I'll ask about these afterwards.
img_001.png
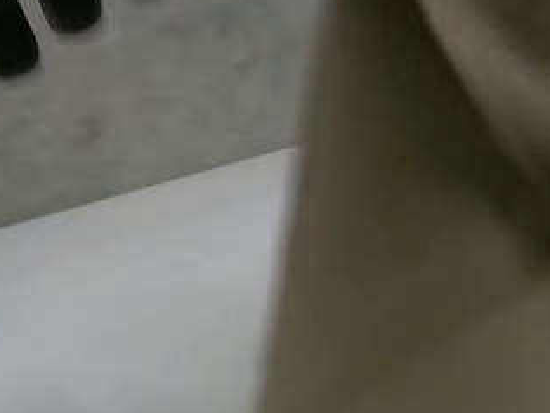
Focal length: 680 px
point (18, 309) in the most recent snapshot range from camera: 410 millimeters
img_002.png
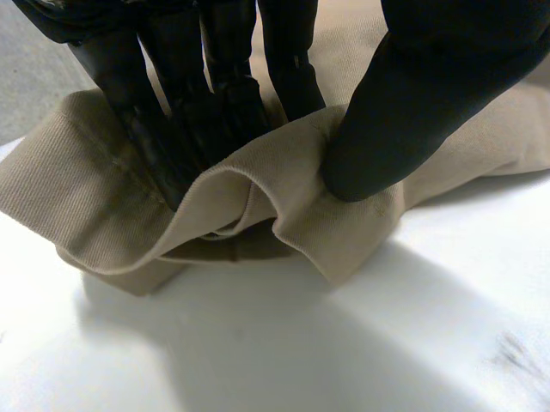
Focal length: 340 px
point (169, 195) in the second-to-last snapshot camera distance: 666 millimeters
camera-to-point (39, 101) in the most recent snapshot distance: 541 millimeters
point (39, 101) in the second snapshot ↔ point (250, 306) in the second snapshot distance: 561 millimeters
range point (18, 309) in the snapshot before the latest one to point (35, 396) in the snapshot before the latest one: 112 millimeters
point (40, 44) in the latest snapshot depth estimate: 520 millimeters
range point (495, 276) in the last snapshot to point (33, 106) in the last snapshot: 655 millimeters
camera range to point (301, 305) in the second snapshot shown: 182 millimeters
